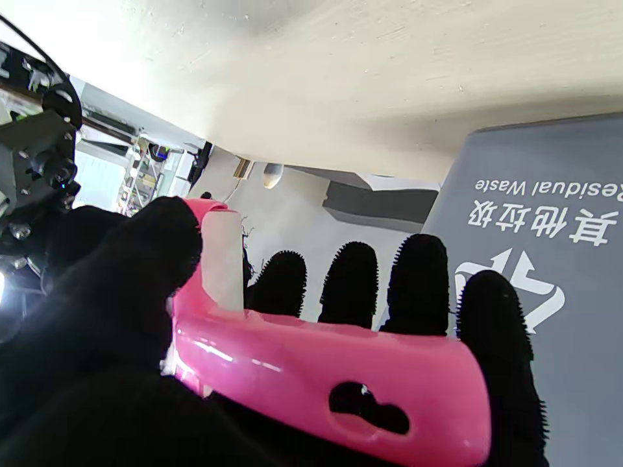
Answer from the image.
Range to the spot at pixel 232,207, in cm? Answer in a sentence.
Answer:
The camera is separated from the spot at pixel 232,207 by 98.1 centimetres.
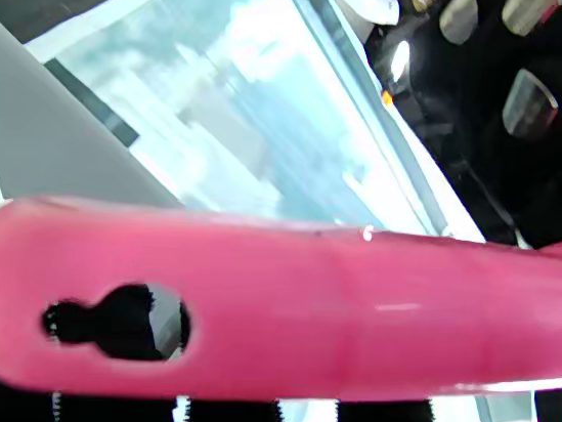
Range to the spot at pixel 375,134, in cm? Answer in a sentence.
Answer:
The camera is separated from the spot at pixel 375,134 by 110.9 centimetres.
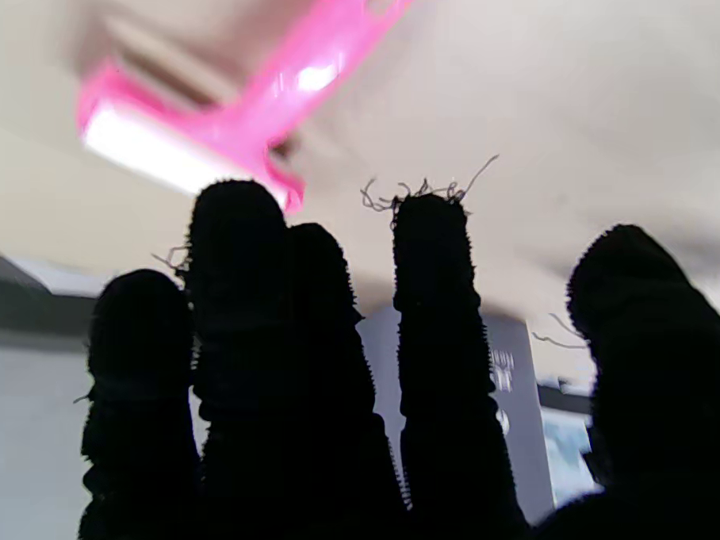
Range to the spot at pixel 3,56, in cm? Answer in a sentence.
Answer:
The camera is separated from the spot at pixel 3,56 by 21.7 centimetres.
